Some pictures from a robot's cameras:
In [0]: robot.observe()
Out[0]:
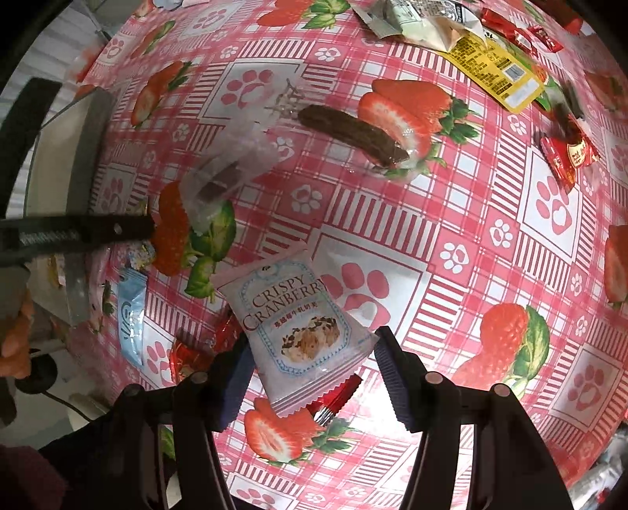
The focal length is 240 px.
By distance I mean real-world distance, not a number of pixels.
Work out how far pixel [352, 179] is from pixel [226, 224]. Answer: 12 centimeters.
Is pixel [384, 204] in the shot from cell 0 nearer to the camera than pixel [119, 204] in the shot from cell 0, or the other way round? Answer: Pixel [384, 204] in the shot from cell 0.
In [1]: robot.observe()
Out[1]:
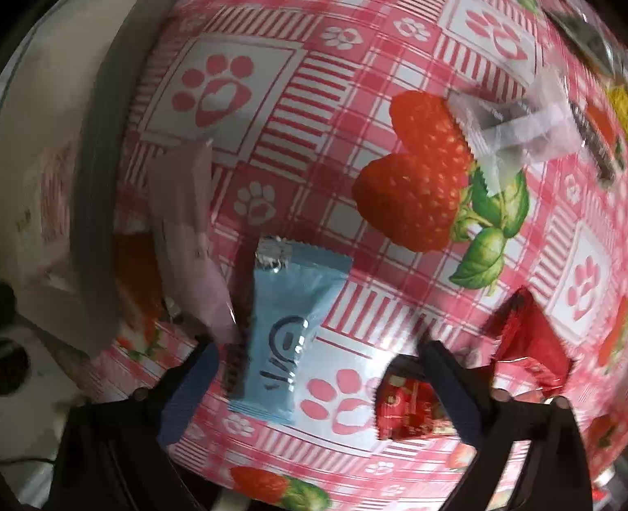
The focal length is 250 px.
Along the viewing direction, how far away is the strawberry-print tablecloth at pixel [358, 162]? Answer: 10 centimeters.
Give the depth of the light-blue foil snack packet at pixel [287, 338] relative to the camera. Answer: 10 centimeters.
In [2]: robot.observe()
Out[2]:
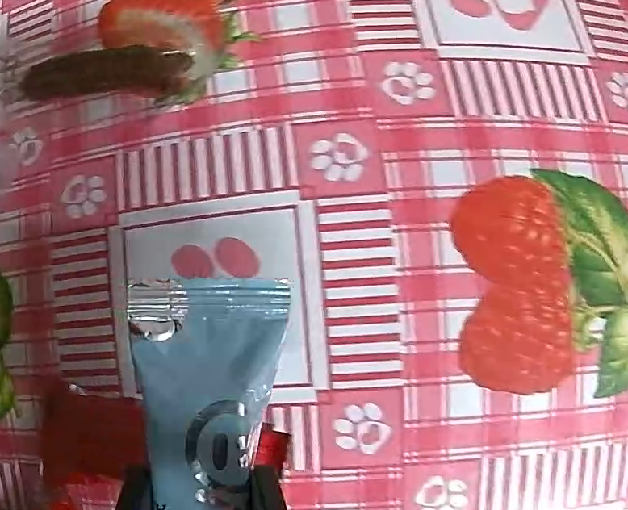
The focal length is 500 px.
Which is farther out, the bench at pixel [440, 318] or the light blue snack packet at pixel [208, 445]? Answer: The bench.
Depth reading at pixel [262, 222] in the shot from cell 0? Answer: 21 centimeters.
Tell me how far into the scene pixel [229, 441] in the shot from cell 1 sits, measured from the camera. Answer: 12 centimeters.
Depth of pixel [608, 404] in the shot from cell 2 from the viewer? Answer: 17 centimeters.
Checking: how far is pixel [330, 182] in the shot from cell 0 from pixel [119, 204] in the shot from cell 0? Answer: 28 centimeters.
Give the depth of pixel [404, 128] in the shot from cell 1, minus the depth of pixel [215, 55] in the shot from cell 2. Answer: -9 centimeters.
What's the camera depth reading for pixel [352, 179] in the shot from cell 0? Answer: 19 centimeters.
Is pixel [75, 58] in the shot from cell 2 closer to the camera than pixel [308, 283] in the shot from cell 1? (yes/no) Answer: No.
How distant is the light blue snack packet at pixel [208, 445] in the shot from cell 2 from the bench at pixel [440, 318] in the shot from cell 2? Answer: 10 centimeters.
